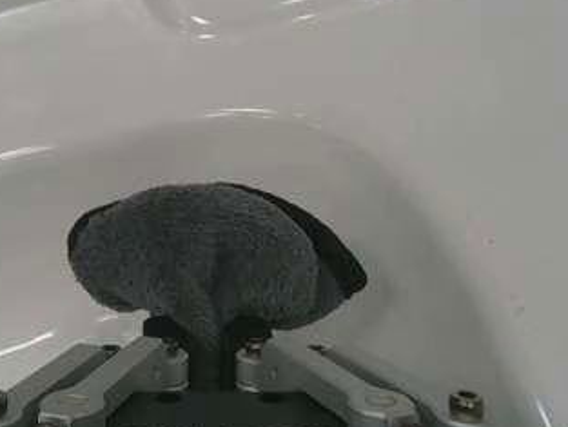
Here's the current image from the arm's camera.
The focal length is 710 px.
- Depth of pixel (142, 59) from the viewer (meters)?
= 0.293
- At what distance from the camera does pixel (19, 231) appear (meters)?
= 0.282
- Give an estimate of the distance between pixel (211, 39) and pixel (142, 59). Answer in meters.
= 0.031
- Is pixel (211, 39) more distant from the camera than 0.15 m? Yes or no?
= Yes.
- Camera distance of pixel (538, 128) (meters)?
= 0.258
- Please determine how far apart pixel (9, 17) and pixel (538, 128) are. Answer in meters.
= 0.230
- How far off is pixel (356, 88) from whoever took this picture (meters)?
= 0.275
